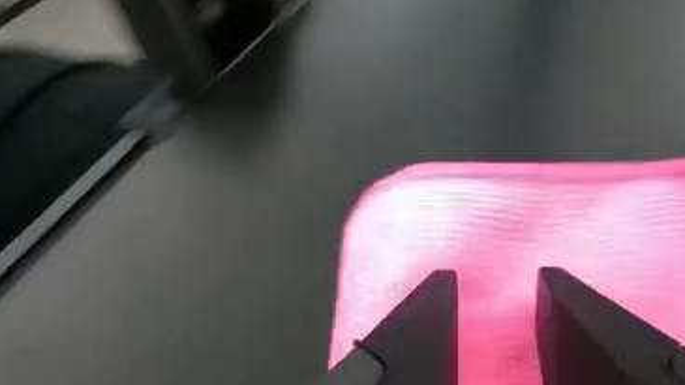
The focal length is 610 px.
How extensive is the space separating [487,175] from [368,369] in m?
0.086

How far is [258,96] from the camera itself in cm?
20.4

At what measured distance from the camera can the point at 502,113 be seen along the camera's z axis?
0.182 meters

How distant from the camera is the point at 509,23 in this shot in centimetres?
20.9

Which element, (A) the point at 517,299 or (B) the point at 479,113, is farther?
(B) the point at 479,113

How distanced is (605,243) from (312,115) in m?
0.100

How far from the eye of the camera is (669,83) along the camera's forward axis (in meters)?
0.179

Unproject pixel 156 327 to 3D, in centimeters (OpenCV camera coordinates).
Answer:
(-4.4, 3.3, 15.7)

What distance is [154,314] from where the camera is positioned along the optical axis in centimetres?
15.9

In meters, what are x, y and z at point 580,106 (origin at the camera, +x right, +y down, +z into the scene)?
(0.073, -0.027, 0.179)

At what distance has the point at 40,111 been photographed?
519 millimetres

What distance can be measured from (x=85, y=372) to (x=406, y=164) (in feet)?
0.312

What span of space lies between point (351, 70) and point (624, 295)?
0.118 meters

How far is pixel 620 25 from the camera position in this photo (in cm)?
19.9

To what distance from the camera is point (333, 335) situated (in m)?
0.141

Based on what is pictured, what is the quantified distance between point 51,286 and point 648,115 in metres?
0.173

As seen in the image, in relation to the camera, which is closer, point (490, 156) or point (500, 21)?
point (490, 156)

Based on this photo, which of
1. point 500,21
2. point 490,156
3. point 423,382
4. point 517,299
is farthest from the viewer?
point 500,21

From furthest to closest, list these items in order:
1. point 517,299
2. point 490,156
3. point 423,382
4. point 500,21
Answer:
1. point 500,21
2. point 490,156
3. point 517,299
4. point 423,382

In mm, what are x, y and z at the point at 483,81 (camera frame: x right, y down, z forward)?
(45, -36, 192)

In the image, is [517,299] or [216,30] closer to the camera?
[517,299]

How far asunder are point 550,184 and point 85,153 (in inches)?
16.91

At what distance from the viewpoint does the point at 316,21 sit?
0.742 feet
